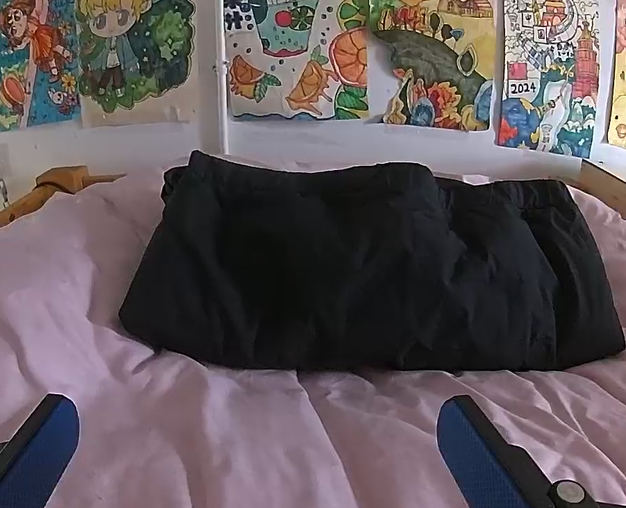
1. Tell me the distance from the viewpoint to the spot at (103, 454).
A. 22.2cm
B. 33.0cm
A. 22.2cm
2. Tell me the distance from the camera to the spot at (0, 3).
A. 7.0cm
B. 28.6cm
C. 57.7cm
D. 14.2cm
C. 57.7cm
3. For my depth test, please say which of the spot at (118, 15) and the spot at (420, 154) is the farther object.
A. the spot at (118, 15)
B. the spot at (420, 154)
B. the spot at (420, 154)
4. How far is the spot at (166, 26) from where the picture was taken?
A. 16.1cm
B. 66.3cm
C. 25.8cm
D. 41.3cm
B. 66.3cm
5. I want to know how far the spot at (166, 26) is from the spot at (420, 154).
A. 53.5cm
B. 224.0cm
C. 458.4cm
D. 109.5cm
A. 53.5cm
